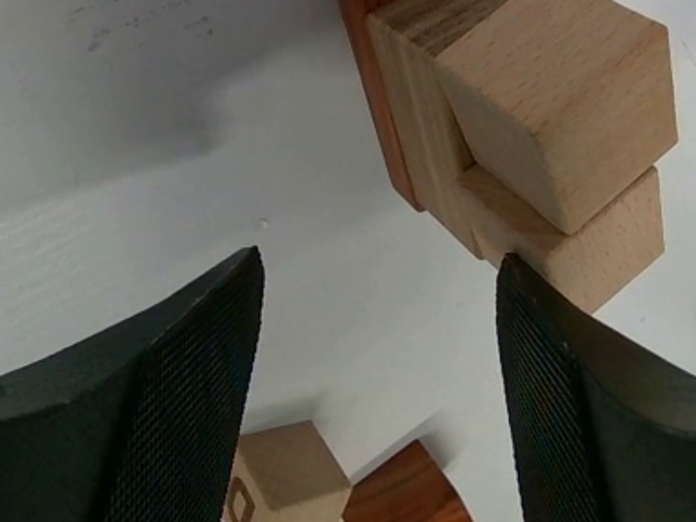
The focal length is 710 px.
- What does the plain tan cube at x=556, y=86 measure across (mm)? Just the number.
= 43
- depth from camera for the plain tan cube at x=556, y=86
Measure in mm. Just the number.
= 117
